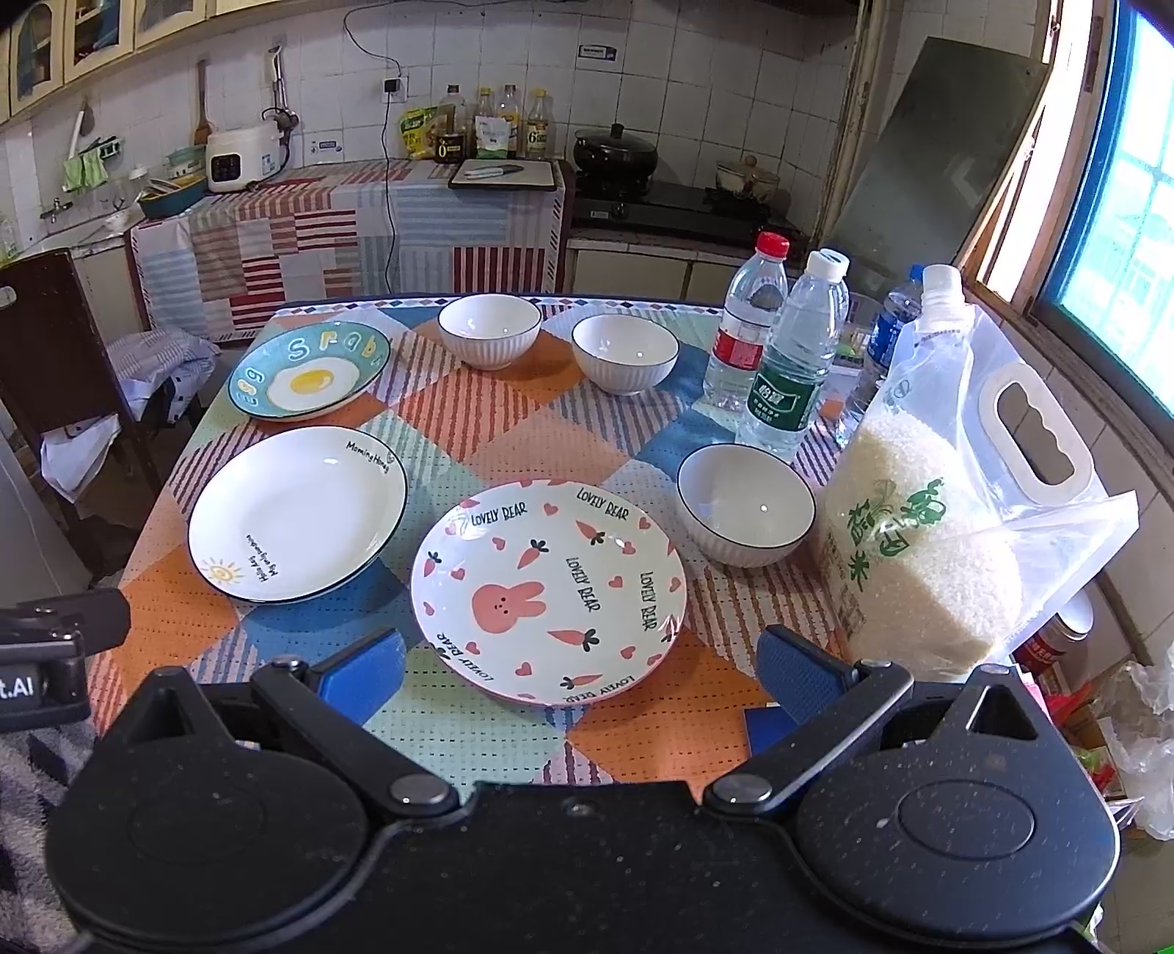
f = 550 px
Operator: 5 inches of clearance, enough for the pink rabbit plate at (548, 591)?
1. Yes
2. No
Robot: 2
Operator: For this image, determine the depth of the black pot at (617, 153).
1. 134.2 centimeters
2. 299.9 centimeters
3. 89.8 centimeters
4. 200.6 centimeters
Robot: 1
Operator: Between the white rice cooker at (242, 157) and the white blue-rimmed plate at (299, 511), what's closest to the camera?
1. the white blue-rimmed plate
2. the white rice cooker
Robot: 1
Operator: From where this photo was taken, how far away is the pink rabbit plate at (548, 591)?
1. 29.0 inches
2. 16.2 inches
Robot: 2
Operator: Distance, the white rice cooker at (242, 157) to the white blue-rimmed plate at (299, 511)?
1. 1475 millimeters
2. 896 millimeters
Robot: 1
